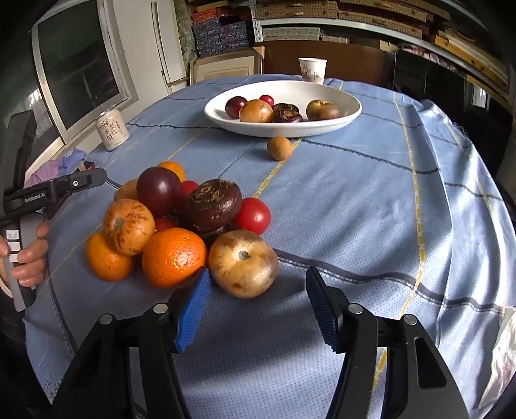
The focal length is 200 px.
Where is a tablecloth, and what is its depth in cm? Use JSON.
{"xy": [355, 226], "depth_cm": 15.2}
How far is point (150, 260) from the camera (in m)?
0.107
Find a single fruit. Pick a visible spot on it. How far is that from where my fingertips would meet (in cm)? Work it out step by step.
Where the fingertips would meet: pixel (261, 274), depth ≈ 12.9 cm
Single fruit: pixel (279, 147), depth ≈ 20.2 cm
Forward = object depth − fingertip depth = 20.2 − 12.9 = 7.3 cm
Right of the fingertips ≈ 2.0 cm
Down from the fingertips ≈ -11.4 cm
Total distance = √(forward² + right² + down²) = √(7.3² + 2.0² + (-11.4)²) = 13.7 cm
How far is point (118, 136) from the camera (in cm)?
32.6
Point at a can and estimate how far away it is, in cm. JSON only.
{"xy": [112, 130], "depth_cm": 30.4}
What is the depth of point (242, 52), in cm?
103.8
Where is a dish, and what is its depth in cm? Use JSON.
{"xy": [339, 119], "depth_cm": 20.3}
